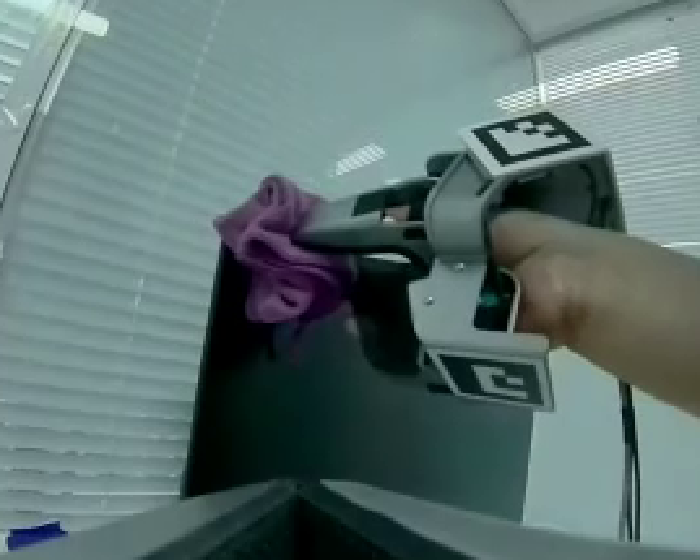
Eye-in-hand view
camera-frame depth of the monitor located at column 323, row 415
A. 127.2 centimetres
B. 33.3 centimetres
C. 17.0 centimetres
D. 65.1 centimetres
B.
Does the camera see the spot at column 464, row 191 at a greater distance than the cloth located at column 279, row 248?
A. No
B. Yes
A.
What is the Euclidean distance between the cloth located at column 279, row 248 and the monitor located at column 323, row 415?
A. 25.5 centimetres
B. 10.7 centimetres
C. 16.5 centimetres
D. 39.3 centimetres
C.
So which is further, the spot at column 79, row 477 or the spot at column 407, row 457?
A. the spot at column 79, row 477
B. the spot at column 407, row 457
B.
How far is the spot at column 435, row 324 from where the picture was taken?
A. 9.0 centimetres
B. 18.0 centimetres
B.
